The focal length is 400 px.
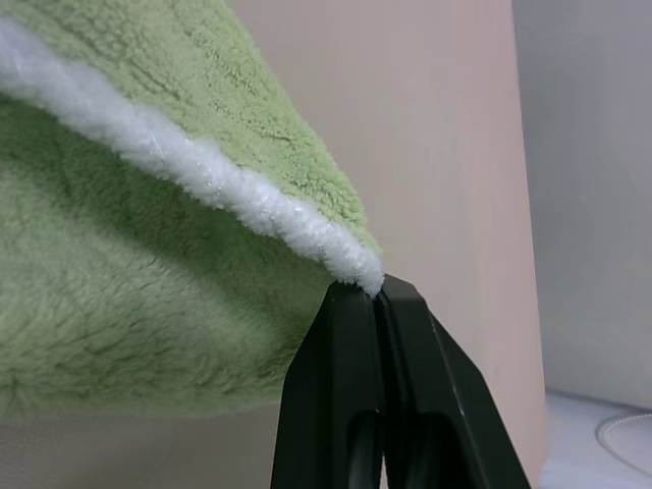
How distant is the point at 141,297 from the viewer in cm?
7.5

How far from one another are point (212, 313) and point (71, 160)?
39 millimetres

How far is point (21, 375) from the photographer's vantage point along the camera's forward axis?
0.064 metres

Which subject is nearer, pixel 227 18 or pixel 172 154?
pixel 172 154

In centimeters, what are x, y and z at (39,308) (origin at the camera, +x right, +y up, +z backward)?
(-4.6, -1.0, -6.4)

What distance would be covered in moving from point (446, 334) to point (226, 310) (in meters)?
0.045

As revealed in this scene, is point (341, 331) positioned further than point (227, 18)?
No

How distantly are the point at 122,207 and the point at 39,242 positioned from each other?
15 mm

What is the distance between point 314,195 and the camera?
0.080 metres

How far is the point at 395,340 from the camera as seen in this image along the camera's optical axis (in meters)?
0.067

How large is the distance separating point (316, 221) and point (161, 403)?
0.154 feet

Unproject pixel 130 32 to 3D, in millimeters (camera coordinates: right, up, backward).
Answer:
(-30, 33, -62)

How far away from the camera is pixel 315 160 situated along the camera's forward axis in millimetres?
88

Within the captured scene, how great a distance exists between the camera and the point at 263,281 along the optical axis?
0.088 m

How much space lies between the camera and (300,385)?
0.212 feet

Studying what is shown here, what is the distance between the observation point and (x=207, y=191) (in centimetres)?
6.4

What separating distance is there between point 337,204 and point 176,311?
39 millimetres

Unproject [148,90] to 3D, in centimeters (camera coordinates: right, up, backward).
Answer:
(-2.7, 2.4, -6.3)

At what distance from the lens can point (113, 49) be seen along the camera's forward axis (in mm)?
60

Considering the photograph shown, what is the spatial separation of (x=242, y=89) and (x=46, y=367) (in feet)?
0.212
